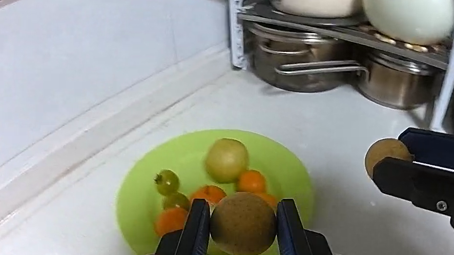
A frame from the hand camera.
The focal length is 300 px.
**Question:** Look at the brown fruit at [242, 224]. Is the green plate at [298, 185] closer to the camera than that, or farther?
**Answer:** Farther.

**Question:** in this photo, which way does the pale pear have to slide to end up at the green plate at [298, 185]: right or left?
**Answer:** Right.

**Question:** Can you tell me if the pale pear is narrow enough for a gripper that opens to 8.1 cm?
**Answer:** Yes.

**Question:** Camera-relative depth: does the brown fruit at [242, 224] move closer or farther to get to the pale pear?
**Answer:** Farther.

